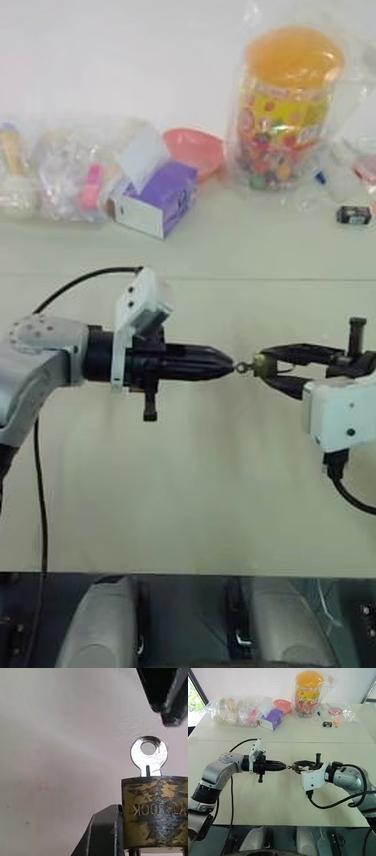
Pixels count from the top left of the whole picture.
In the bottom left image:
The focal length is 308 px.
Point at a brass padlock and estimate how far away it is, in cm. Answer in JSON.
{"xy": [157, 812], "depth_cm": 9.1}
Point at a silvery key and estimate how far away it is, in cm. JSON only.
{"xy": [147, 755], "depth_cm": 10.1}
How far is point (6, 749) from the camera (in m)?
0.161
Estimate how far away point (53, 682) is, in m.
0.193
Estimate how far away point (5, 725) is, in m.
0.163
